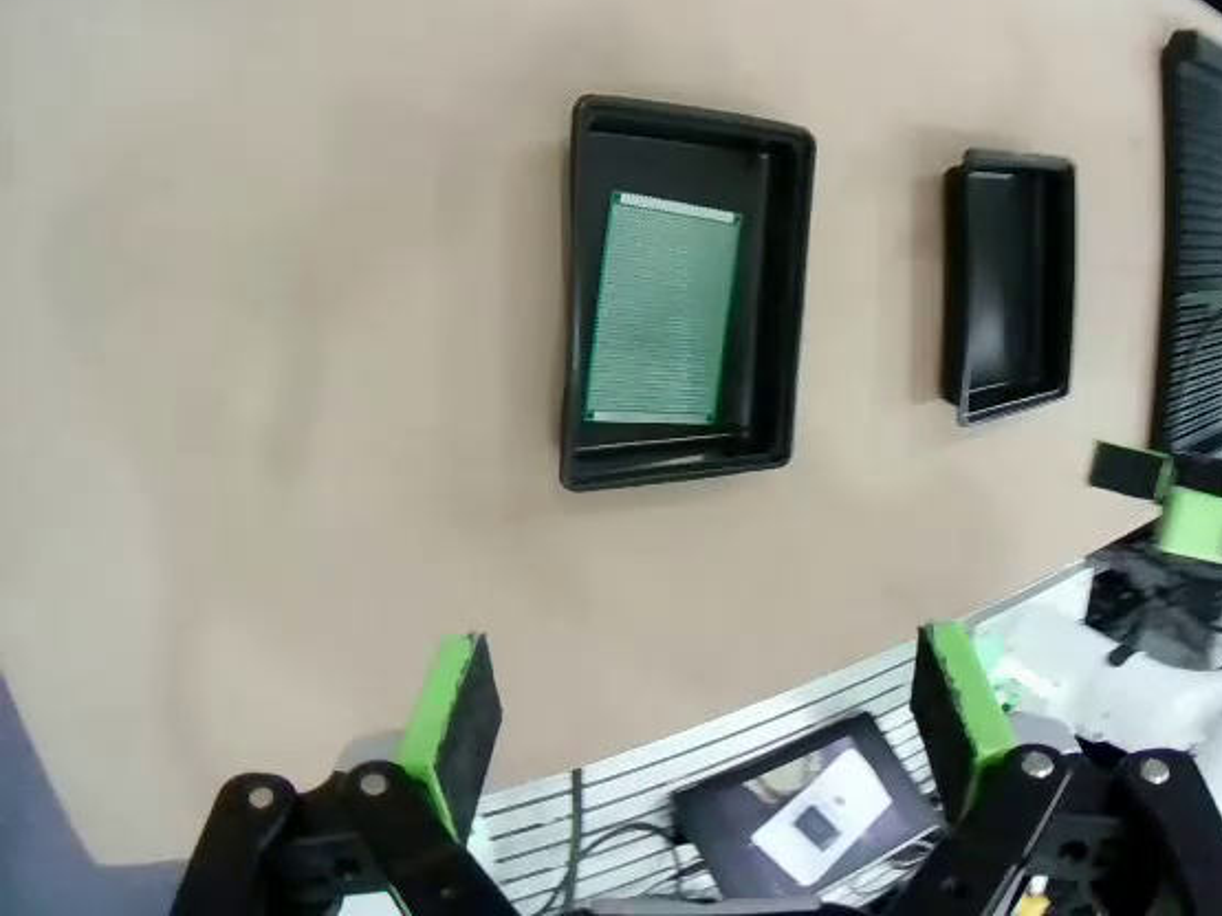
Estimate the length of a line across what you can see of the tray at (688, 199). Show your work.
True size ≈ 18.7 cm
Edges: (677, 479), (694, 109)
Apparent size = sqrt((694 - 677)^2 + (479 - 109)^2) = 370 px
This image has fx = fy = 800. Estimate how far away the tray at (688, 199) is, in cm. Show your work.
Depth = focal length * true size / apparent size = 800 * 18.7 / 370 = 40.4 cm
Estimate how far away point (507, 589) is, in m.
0.404
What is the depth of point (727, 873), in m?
0.635
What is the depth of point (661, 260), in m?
0.412
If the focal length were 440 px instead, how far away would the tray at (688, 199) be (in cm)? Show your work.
Depth = focal length * true size / apparent size = 440 * 18.7 / 370 = 22.2 cm
